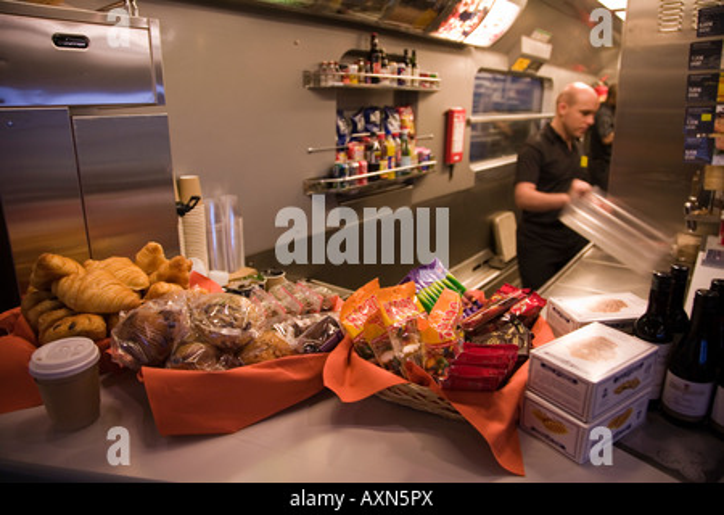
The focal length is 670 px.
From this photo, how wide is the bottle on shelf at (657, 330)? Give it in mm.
~54 mm

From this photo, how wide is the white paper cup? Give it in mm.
~89 mm

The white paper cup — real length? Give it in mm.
~129 mm

